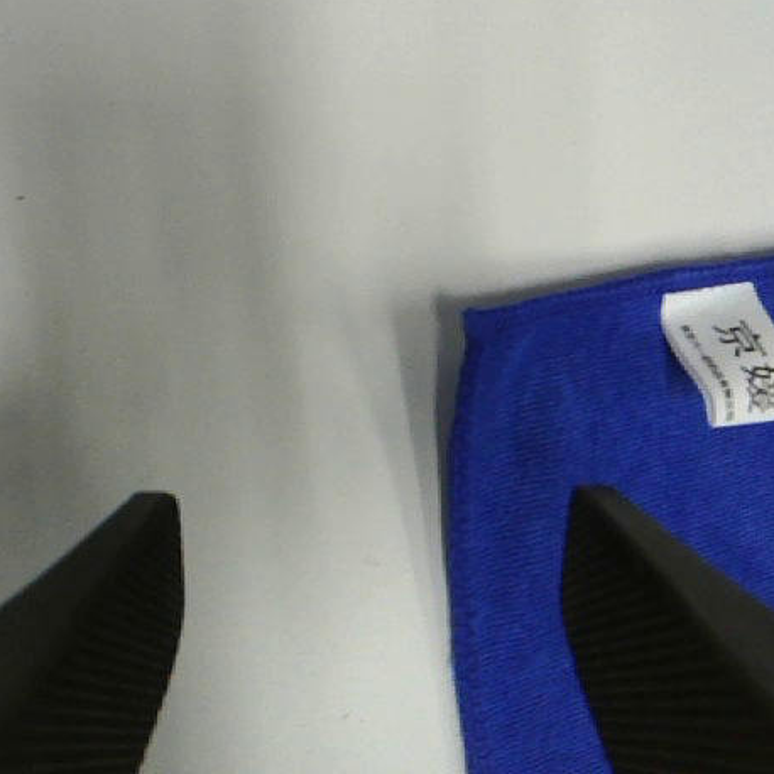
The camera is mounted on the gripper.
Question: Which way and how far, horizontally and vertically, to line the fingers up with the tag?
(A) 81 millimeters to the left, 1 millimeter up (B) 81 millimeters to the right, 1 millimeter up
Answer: (B)

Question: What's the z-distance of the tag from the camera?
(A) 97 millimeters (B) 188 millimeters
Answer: (B)

